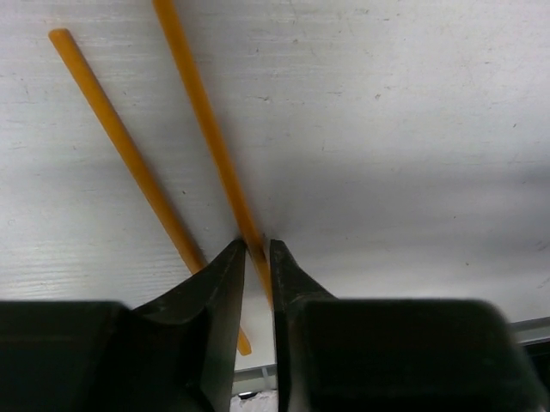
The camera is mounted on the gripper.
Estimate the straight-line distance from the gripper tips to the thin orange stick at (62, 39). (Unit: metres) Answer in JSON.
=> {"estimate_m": 0.100}
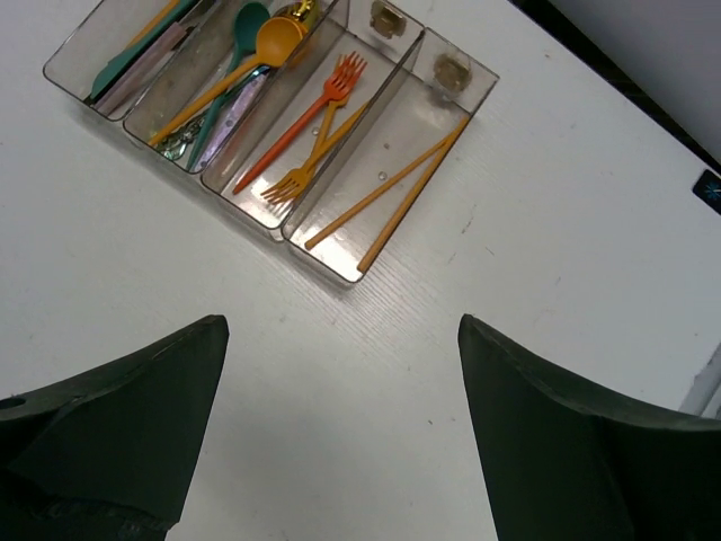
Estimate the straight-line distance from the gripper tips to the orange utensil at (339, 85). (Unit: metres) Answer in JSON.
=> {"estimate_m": 0.349}
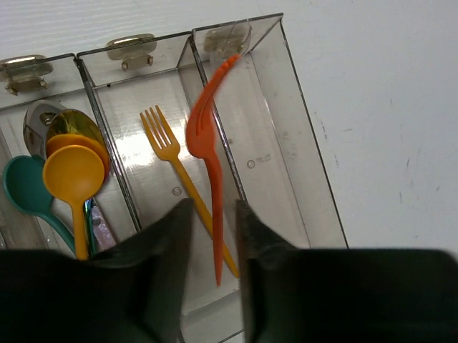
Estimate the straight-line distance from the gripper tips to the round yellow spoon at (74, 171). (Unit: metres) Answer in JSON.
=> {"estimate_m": 0.122}
